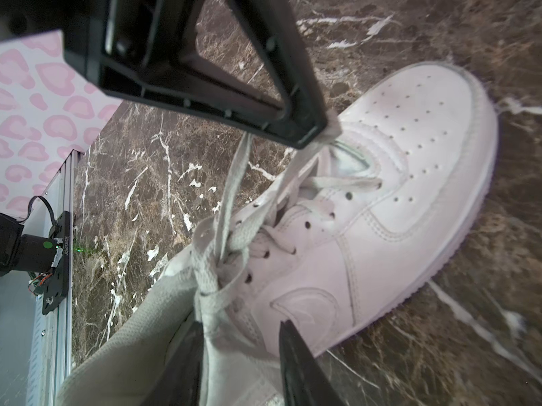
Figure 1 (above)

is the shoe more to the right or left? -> right
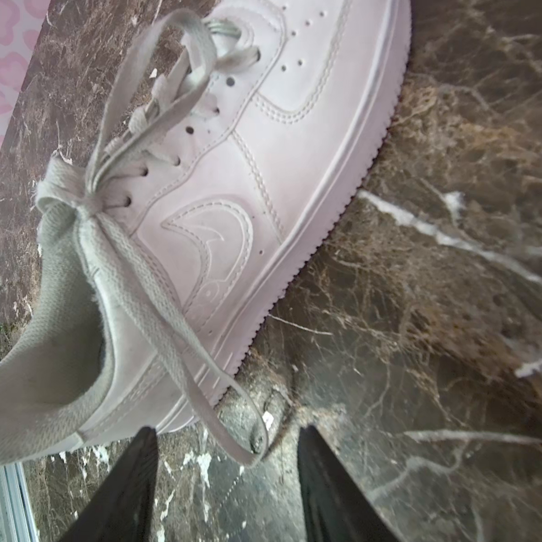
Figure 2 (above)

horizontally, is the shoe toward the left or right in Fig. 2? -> left
